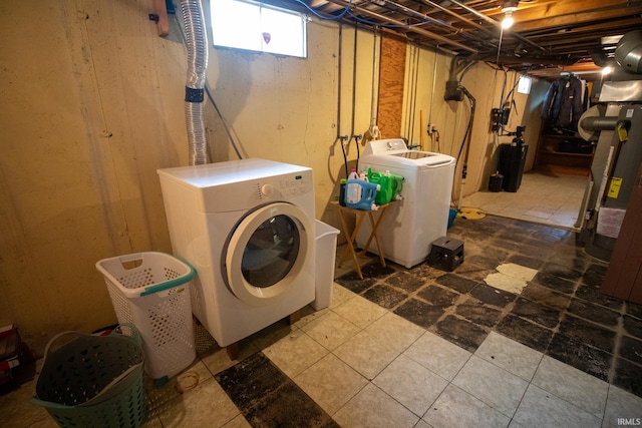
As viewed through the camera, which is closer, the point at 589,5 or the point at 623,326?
the point at 623,326

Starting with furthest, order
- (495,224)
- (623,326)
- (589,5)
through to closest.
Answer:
1. (495,224)
2. (589,5)
3. (623,326)

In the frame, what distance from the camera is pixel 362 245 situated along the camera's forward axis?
304cm

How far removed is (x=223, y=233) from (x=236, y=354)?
76 centimetres

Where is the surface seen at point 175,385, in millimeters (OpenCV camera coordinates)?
(-752, 884, 1536)

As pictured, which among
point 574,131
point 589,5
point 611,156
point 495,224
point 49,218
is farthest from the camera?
point 574,131

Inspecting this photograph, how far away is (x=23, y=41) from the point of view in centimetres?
139

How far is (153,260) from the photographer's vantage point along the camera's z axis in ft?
5.61

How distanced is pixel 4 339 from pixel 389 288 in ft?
7.74

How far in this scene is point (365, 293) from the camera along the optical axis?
7.72 feet

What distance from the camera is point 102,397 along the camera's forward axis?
117 centimetres

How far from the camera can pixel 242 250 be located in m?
1.47

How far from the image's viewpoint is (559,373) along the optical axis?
1.59m

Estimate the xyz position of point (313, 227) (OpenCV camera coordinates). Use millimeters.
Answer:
(-46, 79, 1805)

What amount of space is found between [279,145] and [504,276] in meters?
2.23

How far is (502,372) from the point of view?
5.26 feet

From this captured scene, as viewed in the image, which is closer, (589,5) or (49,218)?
(49,218)

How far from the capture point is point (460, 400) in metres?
1.44

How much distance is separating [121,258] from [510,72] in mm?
6223

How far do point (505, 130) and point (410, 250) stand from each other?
4.49 meters

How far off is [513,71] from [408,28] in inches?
142

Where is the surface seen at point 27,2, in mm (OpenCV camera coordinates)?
(-1358, -980, 1380)

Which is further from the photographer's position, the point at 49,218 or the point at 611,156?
the point at 611,156
